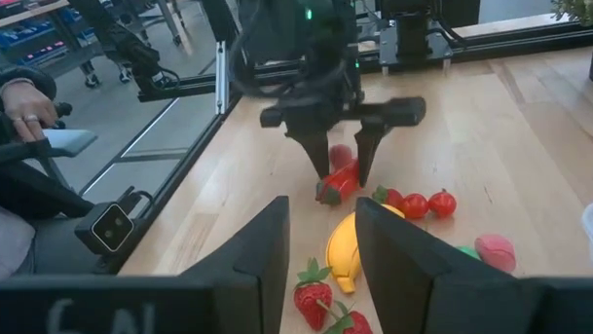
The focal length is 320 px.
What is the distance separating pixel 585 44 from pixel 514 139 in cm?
30.4

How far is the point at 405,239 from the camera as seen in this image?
7.4 centimetres

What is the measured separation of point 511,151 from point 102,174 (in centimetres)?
252.7

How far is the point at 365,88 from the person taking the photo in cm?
58.6

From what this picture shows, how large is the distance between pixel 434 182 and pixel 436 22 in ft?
1.256

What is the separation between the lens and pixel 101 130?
2.959 m

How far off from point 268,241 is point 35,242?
88.6cm

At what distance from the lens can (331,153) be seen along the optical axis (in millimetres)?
410

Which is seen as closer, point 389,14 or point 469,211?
point 469,211

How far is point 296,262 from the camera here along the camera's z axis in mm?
321

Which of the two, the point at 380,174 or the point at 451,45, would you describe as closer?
the point at 380,174

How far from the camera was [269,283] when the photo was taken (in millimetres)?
64

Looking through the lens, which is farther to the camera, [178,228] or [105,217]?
[178,228]

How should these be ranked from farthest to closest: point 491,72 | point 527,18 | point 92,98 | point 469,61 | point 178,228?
1. point 92,98
2. point 527,18
3. point 469,61
4. point 491,72
5. point 178,228

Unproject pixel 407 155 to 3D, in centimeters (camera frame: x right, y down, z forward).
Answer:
(14.4, -1.5, 41.1)

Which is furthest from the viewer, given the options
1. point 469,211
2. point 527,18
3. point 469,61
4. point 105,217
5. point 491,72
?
point 527,18

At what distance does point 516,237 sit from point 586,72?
0.353 metres

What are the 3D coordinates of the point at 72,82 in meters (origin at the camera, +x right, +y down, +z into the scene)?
(-3.379, -1.278, 4.701)

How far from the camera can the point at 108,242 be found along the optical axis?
0.362 metres

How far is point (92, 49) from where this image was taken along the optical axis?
13.088ft

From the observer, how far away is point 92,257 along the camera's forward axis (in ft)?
1.238

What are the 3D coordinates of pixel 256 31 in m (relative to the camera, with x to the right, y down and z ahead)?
(-0.034, -0.114, 0.264)

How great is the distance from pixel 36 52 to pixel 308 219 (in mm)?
4671
